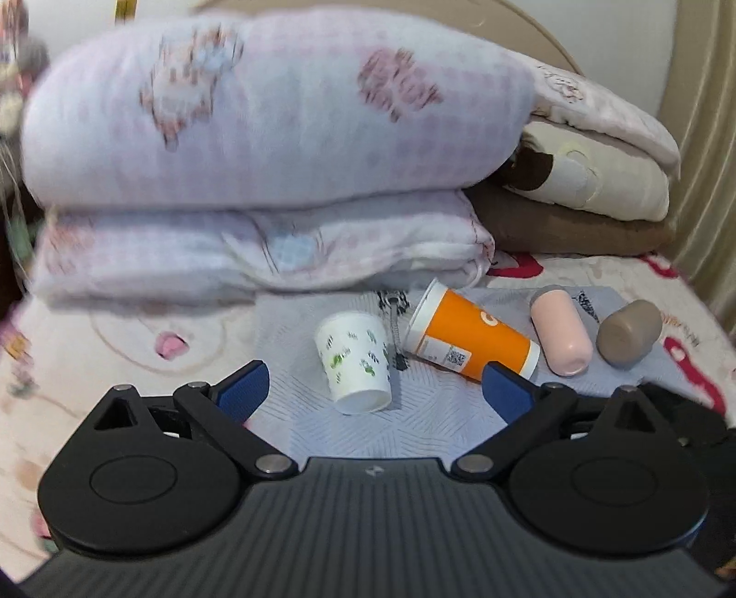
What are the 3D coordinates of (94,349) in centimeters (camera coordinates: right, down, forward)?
(-33.4, 7.6, 30.9)

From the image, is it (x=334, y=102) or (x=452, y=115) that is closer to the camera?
(x=334, y=102)

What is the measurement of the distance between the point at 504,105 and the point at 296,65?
23.0 centimetres

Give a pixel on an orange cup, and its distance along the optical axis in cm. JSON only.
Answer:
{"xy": [474, 340], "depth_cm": 32.1}

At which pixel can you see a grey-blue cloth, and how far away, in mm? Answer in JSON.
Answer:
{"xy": [414, 414], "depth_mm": 318}

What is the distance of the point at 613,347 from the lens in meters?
0.37

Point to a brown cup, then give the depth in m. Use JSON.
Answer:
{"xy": [630, 335], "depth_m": 0.347}

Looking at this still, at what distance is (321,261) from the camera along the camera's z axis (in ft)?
1.30

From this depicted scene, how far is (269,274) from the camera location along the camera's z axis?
0.39 meters

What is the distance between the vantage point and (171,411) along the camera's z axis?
82 mm

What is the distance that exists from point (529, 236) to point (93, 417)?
630 mm

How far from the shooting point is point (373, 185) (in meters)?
0.37

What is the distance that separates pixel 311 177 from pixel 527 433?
319mm

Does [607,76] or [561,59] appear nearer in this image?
[561,59]

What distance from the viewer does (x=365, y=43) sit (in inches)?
11.01

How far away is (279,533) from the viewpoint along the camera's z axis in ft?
0.14

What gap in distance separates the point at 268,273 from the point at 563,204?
0.52m

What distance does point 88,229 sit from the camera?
29.5cm

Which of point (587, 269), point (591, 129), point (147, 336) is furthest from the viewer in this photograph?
point (587, 269)

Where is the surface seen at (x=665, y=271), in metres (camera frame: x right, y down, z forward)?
(0.770, -0.040, 0.654)

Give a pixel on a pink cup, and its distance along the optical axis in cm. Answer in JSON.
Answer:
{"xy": [560, 335], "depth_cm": 36.1}
